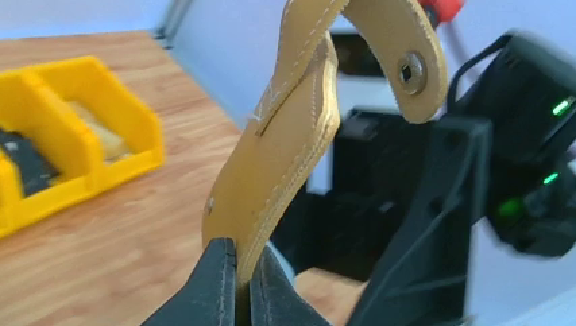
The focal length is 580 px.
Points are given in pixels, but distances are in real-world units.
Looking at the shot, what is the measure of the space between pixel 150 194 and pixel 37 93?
0.195 meters

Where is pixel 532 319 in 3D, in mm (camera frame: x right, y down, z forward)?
(244, 158, 599)

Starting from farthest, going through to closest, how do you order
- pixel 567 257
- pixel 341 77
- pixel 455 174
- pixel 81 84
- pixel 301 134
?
pixel 567 257 > pixel 81 84 > pixel 341 77 > pixel 455 174 > pixel 301 134

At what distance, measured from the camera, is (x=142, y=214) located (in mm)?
743

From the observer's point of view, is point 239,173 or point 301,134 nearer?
point 301,134

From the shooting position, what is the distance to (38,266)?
606mm

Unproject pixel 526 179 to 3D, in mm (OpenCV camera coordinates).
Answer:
(151, 11, 382)

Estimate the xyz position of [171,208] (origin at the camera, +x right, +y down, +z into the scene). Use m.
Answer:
(-0.159, 0.062, 0.783)

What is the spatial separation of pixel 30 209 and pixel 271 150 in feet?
1.780

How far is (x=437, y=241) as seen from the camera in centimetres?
28.0

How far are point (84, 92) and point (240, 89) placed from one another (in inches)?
14.21

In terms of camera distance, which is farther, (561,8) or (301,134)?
(561,8)

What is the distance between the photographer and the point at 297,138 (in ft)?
0.428

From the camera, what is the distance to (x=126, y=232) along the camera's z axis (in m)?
0.707

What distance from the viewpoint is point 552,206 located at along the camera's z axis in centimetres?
39.0

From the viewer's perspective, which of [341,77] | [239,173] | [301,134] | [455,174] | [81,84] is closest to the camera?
[301,134]

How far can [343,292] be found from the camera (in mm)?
847

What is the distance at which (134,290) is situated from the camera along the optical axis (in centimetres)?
65.2

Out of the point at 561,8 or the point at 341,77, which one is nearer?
the point at 341,77

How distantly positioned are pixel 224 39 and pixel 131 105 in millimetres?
366

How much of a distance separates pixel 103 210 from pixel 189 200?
0.447 ft

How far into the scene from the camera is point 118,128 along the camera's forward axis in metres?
0.798

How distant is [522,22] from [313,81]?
781 mm
